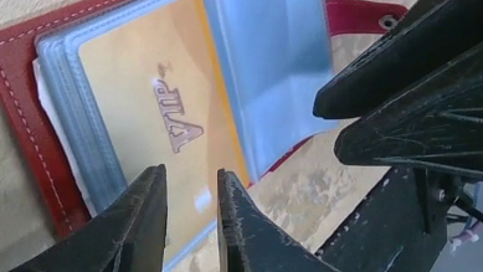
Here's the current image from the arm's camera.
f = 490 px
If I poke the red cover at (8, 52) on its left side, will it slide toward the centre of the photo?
yes
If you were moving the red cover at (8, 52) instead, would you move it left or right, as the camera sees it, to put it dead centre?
right
